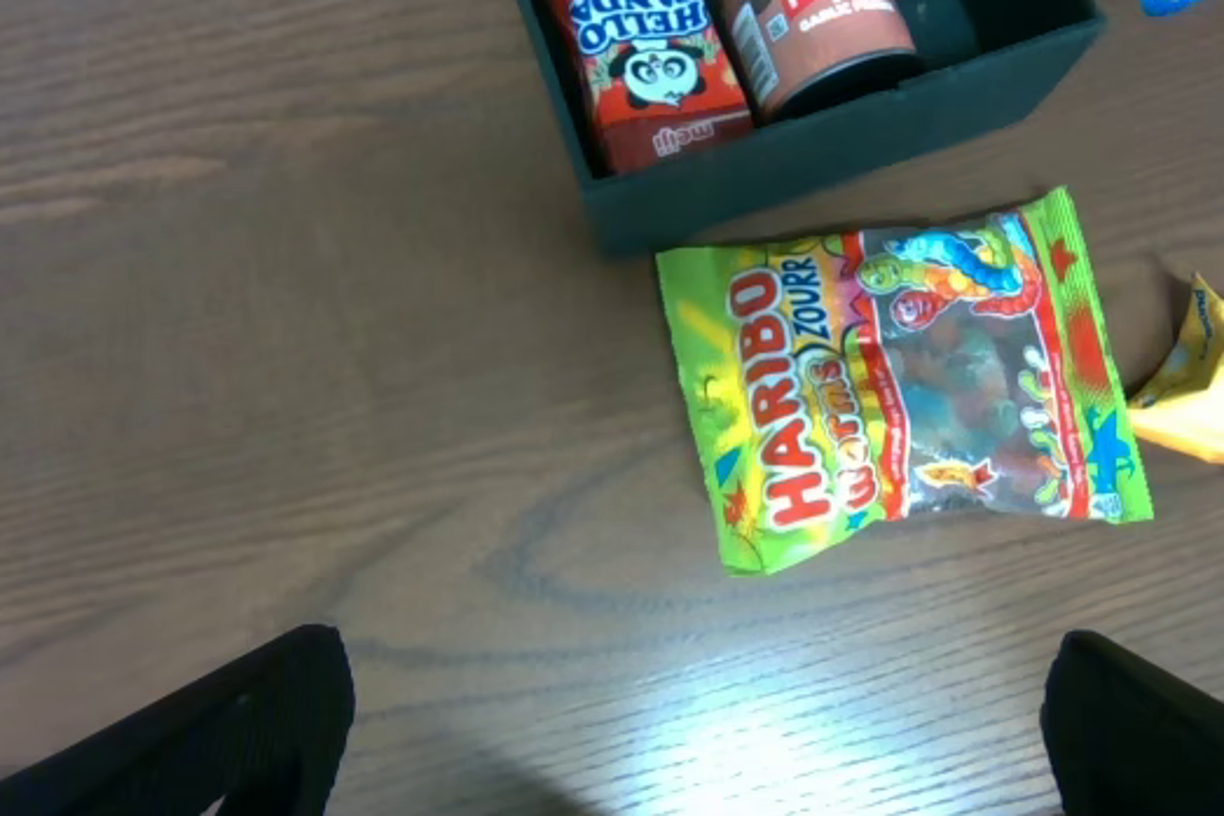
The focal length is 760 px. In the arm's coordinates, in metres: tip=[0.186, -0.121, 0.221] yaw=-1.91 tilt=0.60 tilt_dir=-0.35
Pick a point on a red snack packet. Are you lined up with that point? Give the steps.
Red snack packet: at (668, 104)
Where the gripper would land if lowered straight down: (687, 556)
Offset right in the image ≈ -0.009 m
Offset up in the image ≈ 0.176 m
Image right, in the arm's axes = (cos(yaw), sin(yaw)) = (cos(-1.91), sin(-1.91)) = (-0.333, -0.943)
Image up, in the arm's axes = (-sin(yaw), cos(yaw)) = (0.943, -0.333)
Move = offset right × image right + offset up × image up = -0.009 × (-0.333, -0.943) + 0.176 × (0.943, -0.333) = (0.169, -0.050) m
Target = tip + move = (0.186, -0.121) + (0.169, -0.050) = (0.355, -0.171) m
Distance to move = √(0.169² + (-0.050)²) = 0.176 m
Lined up (within 0.02 m)? 0.176 ≥ 0.02, so no
